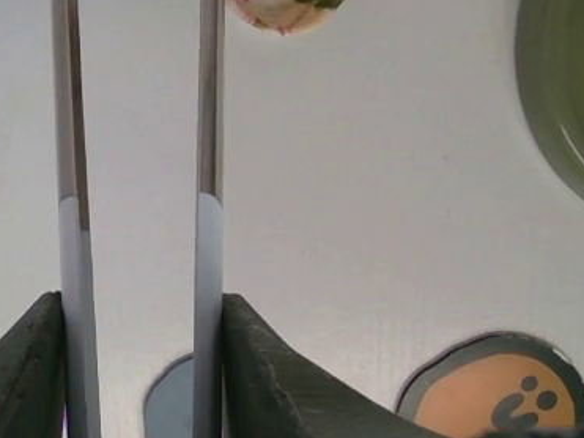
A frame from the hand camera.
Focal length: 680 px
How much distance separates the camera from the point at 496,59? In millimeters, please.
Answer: It's 301 millimeters away.
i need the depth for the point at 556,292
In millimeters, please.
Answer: About 327 millimeters.
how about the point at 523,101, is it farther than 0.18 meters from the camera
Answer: Yes.
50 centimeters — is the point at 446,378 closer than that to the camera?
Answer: Yes.
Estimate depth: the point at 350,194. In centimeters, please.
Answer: I'd say 29.6 centimeters.
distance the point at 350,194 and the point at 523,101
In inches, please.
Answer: It comes to 3.2 inches.
